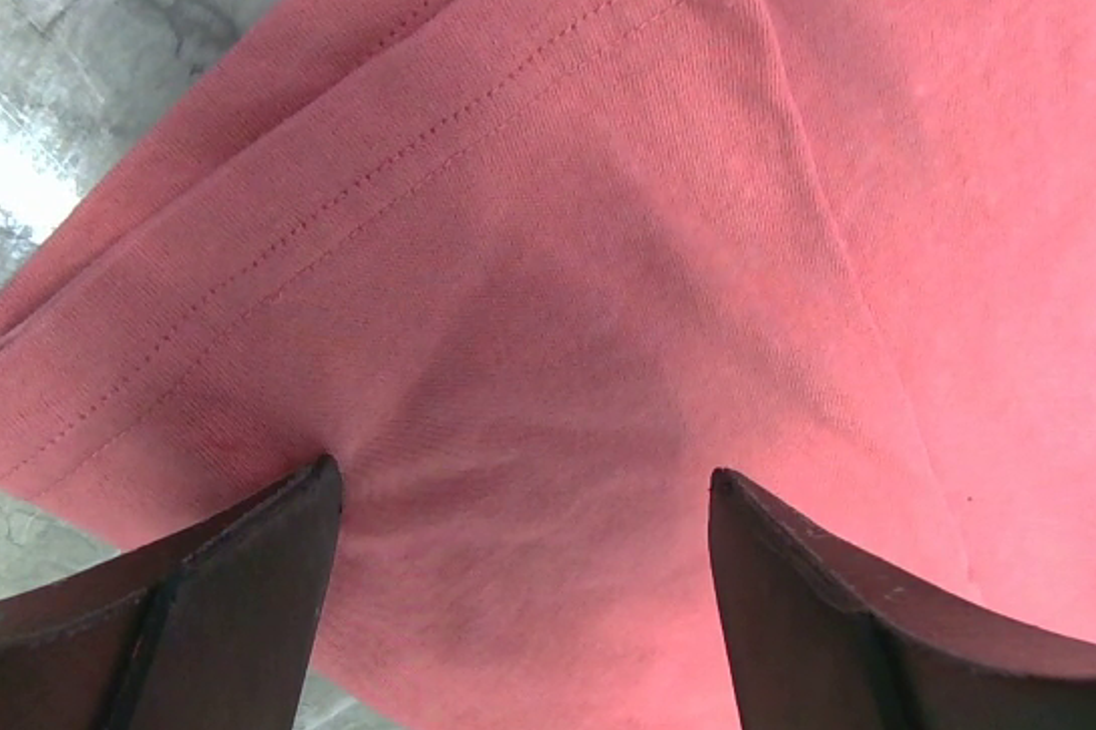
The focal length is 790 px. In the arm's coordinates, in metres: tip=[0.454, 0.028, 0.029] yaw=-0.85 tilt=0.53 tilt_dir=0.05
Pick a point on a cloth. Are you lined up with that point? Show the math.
Cloth: at (570, 208)
Where the gripper would land: (499, 444)
Gap right in the image ~ 0.014 m
Gap up in the image ~ 0.048 m
Image right, in the arm's axes = (cos(yaw), sin(yaw)) = (cos(-0.85), sin(-0.85)) = (0.660, -0.751)
Image up, in the arm's axes = (-sin(yaw), cos(yaw)) = (0.751, 0.660)
Move = gap right * image right + gap up * image up = 0.014 * (0.660, -0.751) + 0.048 * (0.751, 0.660) = (0.045, 0.021) m
Goal = tip + move = (0.454, 0.028) + (0.045, 0.021) = (0.499, 0.049) m
Distance to move = sqrt(0.045**2 + 0.021**2) = 0.050 m
Lined up (within 0.02 m)? 0.050 >= 0.02, so no
